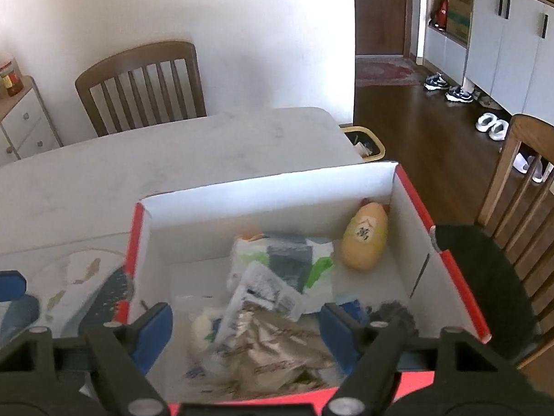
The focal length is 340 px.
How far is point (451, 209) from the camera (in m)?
1.418
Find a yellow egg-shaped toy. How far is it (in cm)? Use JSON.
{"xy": [365, 238], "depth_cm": 34.1}
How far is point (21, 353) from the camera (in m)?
0.072
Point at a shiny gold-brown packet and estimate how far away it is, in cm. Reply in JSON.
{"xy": [278, 343], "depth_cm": 27.2}
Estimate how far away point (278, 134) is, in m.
0.591
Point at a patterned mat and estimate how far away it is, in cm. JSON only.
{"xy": [81, 288], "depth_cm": 41.6}
